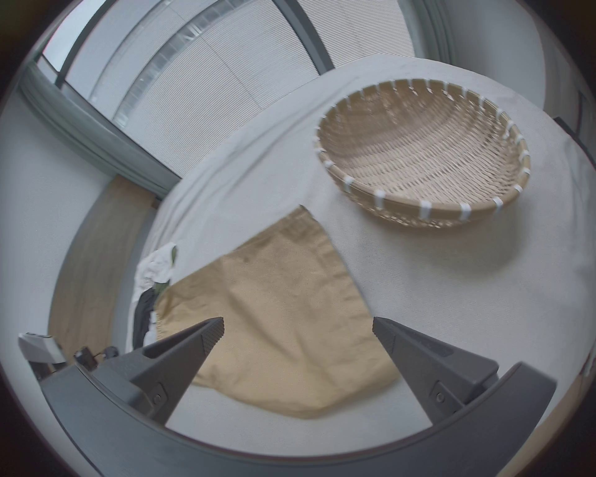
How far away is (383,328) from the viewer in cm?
7.5

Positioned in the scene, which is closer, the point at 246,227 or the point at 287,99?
the point at 246,227

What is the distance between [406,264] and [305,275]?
0.403 ft

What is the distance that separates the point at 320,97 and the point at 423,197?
548 millimetres

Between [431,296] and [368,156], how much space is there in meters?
0.220

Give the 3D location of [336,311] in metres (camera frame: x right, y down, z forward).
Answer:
(0.044, 0.082, 0.170)

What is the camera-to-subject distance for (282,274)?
8.85 inches

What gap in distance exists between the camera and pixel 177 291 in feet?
0.988

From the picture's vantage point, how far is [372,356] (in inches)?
5.17

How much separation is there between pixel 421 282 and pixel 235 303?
246mm

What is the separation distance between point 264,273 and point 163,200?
145.1cm

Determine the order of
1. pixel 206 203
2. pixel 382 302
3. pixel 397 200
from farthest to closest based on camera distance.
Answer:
pixel 206 203 → pixel 382 302 → pixel 397 200

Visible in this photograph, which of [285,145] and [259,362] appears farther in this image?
[285,145]

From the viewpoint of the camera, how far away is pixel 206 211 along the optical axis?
0.463 m

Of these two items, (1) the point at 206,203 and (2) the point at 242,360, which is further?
(1) the point at 206,203

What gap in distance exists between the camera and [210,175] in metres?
0.613

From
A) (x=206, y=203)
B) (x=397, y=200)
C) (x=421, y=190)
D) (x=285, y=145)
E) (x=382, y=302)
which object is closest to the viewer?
(x=397, y=200)

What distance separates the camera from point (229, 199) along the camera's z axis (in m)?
0.411

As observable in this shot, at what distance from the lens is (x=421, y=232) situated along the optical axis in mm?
153

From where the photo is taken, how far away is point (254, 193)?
0.362 metres

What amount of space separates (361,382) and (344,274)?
0.399 feet

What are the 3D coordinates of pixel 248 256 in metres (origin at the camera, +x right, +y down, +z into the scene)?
(-0.082, 0.028, 0.259)

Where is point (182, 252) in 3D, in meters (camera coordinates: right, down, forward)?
(-0.375, 0.042, 0.455)
